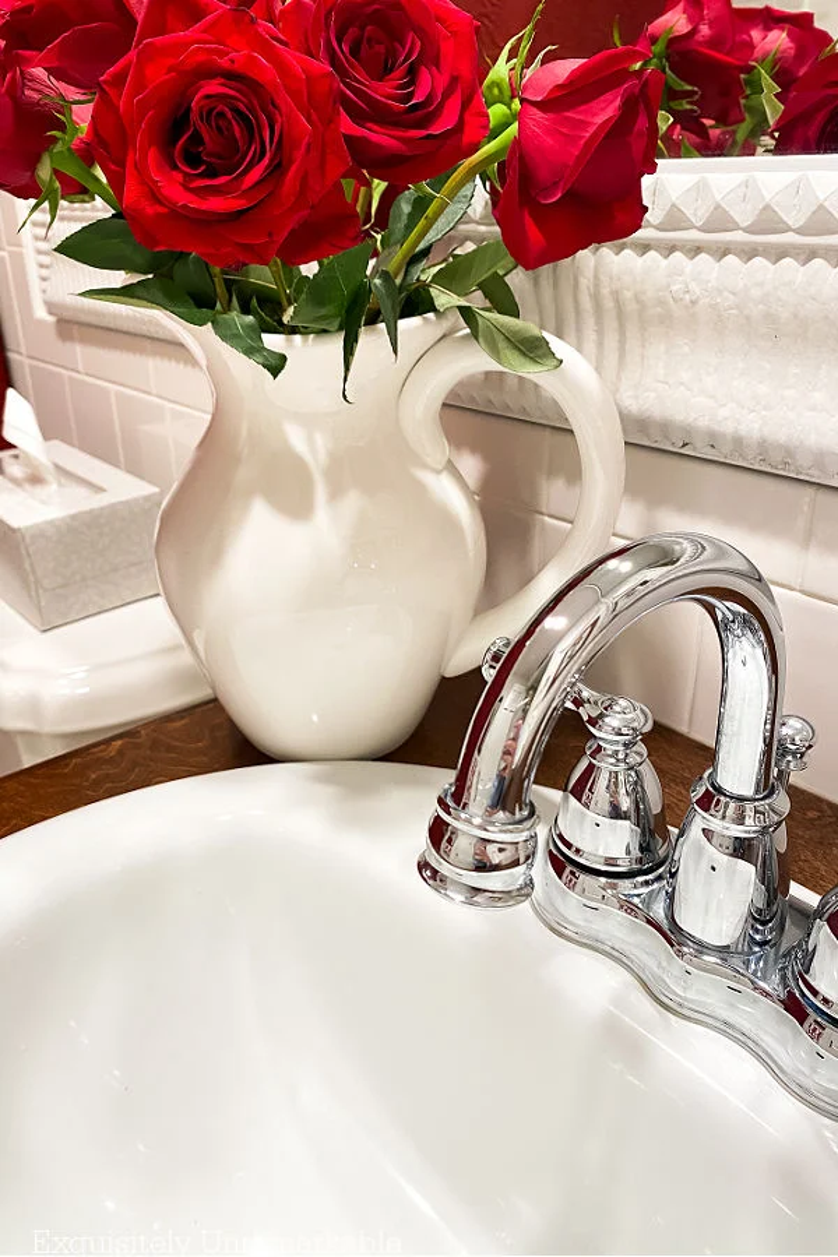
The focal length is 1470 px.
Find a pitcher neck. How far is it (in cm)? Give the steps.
Pixel: (316, 380)
Opposite edges: (215, 391), (450, 330)
Span in the image = √((450 - 215)² + (391 - 330)²) = 243 px
Real span ≈ 11.8 cm
Distance from the camera = focal length · real span / span in the image = 1470 · 11.8 / 243 = 71.4 cm
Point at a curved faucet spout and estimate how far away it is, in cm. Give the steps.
Pixel: (567, 662)
Opposite edges: (430, 827), (766, 581)
Span in the image = √((766 - 430)² + (827 - 581)²) = 416 px
Real span ≈ 15.4 cm
Distance from the camera = focal length · real span / span in the image = 1470 · 15.4 / 416 = 54.4 cm
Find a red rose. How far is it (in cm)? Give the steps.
Pixel: (578, 157)
Opposite edges: (531, 268), (626, 48)
Span in the image = √((626 - 531)² + (268 - 48)²) = 240 px
Real span ≈ 10.2 cm
Distance from the camera = focal length · real span / span in the image = 1470 · 10.2 / 240 = 62.5 cm
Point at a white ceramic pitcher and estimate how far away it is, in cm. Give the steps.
Pixel: (355, 534)
Opposite edges: (221, 701), (552, 341)
Span in the image = √((552 - 221)² + (701 - 341)²) = 489 px
Real span ≈ 24.3 cm
Distance from the camera = focal length · real span / span in the image = 1470 · 24.3 / 489 = 73.0 cm
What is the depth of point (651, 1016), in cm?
63.1
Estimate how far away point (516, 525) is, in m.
0.900
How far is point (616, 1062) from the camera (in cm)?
63.4
